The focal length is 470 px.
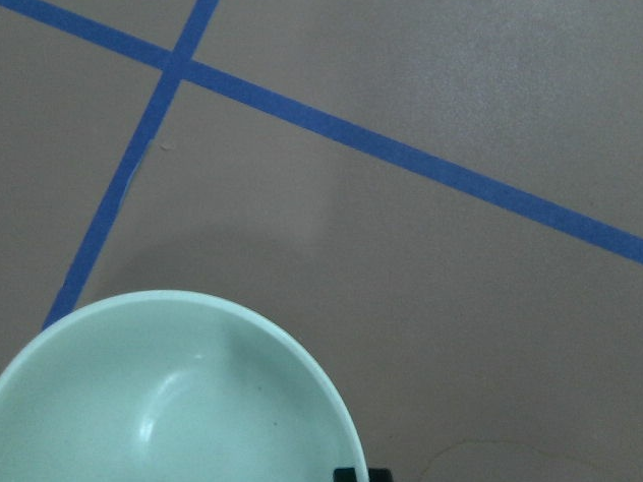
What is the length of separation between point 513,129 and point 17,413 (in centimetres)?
22.1

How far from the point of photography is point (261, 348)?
181mm

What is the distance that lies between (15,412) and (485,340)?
179 mm

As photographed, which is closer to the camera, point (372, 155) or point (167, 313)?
point (167, 313)

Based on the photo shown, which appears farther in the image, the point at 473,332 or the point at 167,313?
the point at 473,332

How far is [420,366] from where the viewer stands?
199 mm

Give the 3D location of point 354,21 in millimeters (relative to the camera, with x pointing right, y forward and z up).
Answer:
(15, 213, 100)

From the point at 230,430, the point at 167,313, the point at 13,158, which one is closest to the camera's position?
the point at 167,313

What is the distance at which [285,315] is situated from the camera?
20.5cm

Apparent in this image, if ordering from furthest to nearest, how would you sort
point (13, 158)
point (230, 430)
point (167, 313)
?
point (13, 158)
point (230, 430)
point (167, 313)

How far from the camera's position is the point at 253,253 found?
0.208 meters

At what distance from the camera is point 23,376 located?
0.518 feet

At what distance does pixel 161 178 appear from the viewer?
0.702 feet

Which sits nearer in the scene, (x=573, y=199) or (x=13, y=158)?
(x=573, y=199)

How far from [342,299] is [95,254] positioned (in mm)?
114

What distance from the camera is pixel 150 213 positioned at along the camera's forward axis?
0.213m

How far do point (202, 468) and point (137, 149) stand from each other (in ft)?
0.467

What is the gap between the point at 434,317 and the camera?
0.200 m

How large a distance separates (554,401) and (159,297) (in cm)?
16.3

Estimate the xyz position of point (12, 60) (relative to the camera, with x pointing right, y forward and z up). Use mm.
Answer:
(-149, 224, 87)

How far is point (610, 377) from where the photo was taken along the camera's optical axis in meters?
0.193

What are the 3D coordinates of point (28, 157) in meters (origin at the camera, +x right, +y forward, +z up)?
(-0.137, 0.220, 0.039)

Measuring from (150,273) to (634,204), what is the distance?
0.212 m
